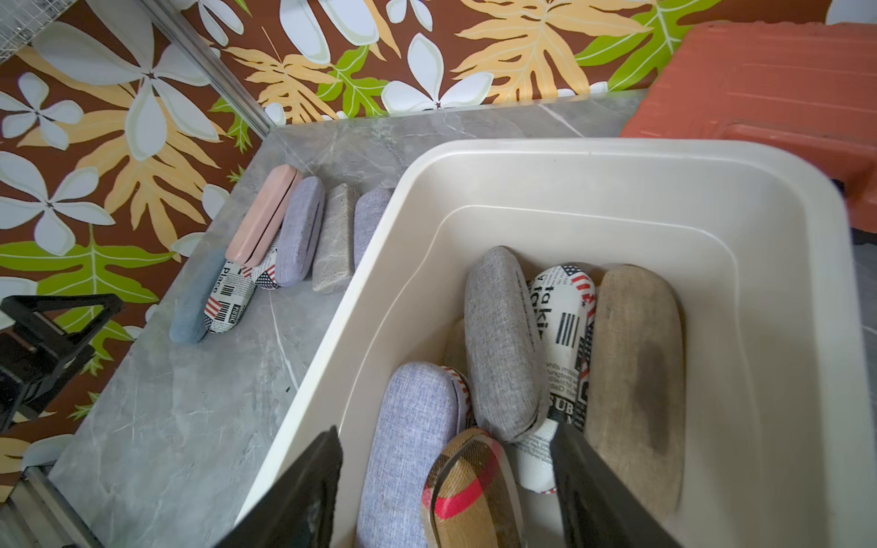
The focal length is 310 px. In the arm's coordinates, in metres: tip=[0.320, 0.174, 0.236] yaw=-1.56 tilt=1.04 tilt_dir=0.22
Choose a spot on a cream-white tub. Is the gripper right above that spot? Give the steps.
Cream-white tub: at (616, 152)
Going straight down, the gripper lands at: (496, 459)
Gap right in the picture ≈ 0.094 m
Gap up in the picture ≈ 0.143 m
Picture right, in the arm's axes = (cos(yaw), sin(yaw)) = (cos(-1.56), sin(-1.56)) = (0.011, -1.000)
Picture up, in the arm's axes = (-sin(yaw), cos(yaw)) = (1.000, 0.011)
Move = gap right * picture right + gap up * picture up = 0.094 * (0.011, -1.000) + 0.143 * (1.000, 0.011) = (0.144, -0.092) m
New position = tip + move = (0.320, 0.174) + (0.144, -0.092) = (0.464, 0.082) m
Length of the move = sqrt(0.144^2 + (-0.092)^2) = 0.171 m
Lined up (within 0.02 m)? 0.171 >= 0.02, so no
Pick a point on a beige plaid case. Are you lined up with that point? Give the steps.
Beige plaid case: at (468, 494)
Going straight down, the gripper lands at: (496, 459)
Gap right in the picture ≈ -0.014 m
Gap up in the picture ≈ -0.016 m
Picture right, in the arm's axes = (cos(yaw), sin(yaw)) = (cos(-1.56), sin(-1.56)) = (0.011, -1.000)
Picture up, in the arm's axes = (-sin(yaw), cos(yaw)) = (1.000, 0.011)
Move = gap right * picture right + gap up * picture up = -0.014 * (0.011, -1.000) + (-0.016) * (1.000, 0.011) = (-0.016, 0.014) m
New position = tip + move = (0.320, 0.174) + (-0.016, 0.014) = (0.304, 0.188) m
Length of the move = sqrt((-0.016)^2 + 0.014^2) = 0.021 m
Lined up (within 0.02 m)? 0.021 >= 0.02, so no
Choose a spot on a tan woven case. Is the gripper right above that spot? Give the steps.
Tan woven case: at (635, 380)
Going straight down, the gripper lands at: (496, 459)
Gap right in the picture ≈ 0.089 m
Gap up in the picture ≈ 0.042 m
Picture right, in the arm's axes = (cos(yaw), sin(yaw)) = (cos(-1.56), sin(-1.56)) = (0.011, -1.000)
Picture up, in the arm's axes = (-sin(yaw), cos(yaw)) = (1.000, 0.011)
Move = gap right * picture right + gap up * picture up = 0.089 * (0.011, -1.000) + 0.042 * (1.000, 0.011) = (0.043, -0.089) m
New position = tip + move = (0.320, 0.174) + (0.043, -0.089) = (0.363, 0.085) m
Length of the move = sqrt(0.043^2 + (-0.089)^2) = 0.099 m
Lined up (within 0.02 m)? 0.099 >= 0.02, so no
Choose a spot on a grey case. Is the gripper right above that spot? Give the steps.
Grey case: at (502, 342)
Going straight down, the gripper lands at: (496, 459)
Gap right in the picture ≈ 0.010 m
Gap up in the picture ≈ 0.066 m
Picture right, in the arm's axes = (cos(yaw), sin(yaw)) = (cos(-1.56), sin(-1.56)) = (0.011, -1.000)
Picture up, in the arm's axes = (-sin(yaw), cos(yaw)) = (1.000, 0.011)
Move = gap right * picture right + gap up * picture up = 0.010 * (0.011, -1.000) + 0.066 * (1.000, 0.011) = (0.066, -0.009) m
New position = tip + move = (0.320, 0.174) + (0.066, -0.009) = (0.386, 0.165) m
Length of the move = sqrt(0.066^2 + (-0.009)^2) = 0.067 m
Lined up (within 0.02 m)? 0.067 >= 0.02, so no
